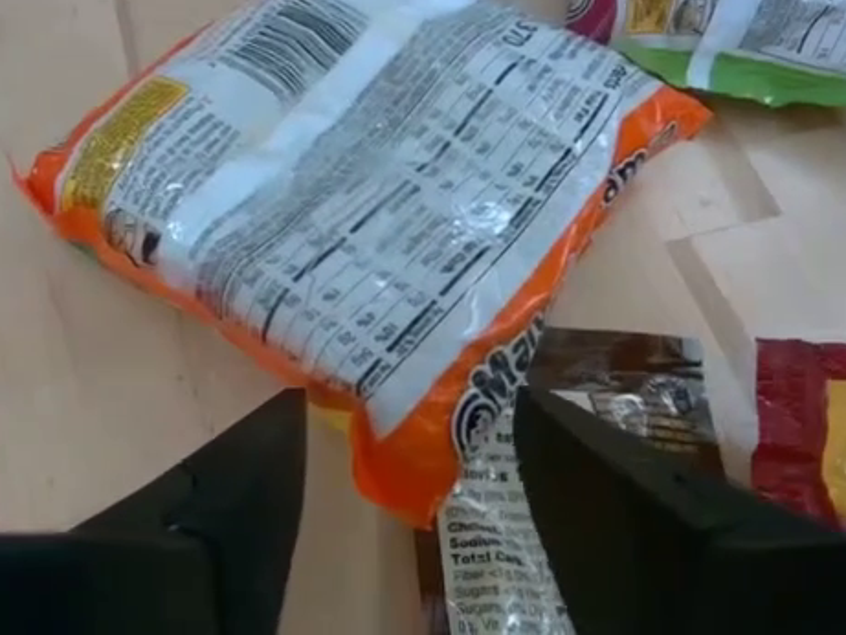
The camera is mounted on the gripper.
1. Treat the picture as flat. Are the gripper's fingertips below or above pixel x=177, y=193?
Below.
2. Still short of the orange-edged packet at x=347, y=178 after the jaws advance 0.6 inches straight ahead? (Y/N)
Y.
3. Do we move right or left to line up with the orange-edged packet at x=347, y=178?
left
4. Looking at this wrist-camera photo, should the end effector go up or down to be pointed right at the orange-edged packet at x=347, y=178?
up
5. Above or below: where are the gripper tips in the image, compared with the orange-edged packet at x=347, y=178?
Below.
